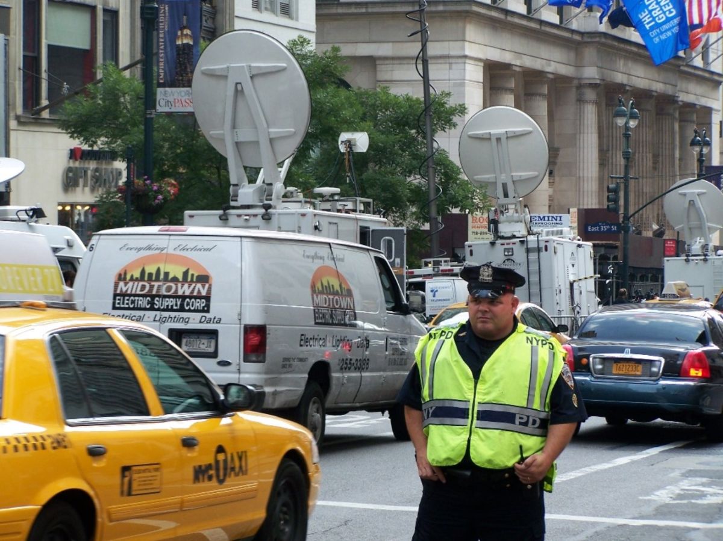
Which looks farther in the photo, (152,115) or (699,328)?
(152,115)

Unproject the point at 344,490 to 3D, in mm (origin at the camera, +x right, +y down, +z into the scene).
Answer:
(-142, 1819, 11859)

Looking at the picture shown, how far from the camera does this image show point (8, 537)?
5684 mm

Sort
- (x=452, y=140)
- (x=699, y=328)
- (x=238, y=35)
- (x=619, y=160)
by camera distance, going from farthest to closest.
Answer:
(x=619, y=160)
(x=452, y=140)
(x=238, y=35)
(x=699, y=328)

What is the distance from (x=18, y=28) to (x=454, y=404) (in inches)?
1115

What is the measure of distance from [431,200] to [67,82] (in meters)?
9.28

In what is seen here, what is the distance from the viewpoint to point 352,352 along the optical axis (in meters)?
14.6

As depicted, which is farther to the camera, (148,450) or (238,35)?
(238,35)

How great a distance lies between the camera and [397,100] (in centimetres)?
3947

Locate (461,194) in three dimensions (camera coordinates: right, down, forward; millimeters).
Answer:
(2784, -2107, 39906)

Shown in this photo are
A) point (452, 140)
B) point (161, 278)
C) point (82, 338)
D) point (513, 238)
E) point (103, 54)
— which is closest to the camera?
point (82, 338)

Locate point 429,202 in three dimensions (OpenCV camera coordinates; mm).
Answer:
(1696, -1703, 35969)

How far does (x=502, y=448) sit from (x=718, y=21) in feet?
166

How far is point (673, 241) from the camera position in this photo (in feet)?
188

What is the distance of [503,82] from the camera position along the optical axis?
202 ft

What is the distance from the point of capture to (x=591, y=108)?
68062mm

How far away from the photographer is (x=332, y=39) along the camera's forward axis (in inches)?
2307

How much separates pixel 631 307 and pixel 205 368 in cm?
621

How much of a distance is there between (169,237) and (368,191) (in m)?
25.8

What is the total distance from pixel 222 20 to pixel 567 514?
3024 cm

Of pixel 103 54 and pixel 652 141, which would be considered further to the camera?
pixel 652 141

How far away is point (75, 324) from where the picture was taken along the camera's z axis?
6.78m

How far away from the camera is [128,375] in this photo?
23.1 ft
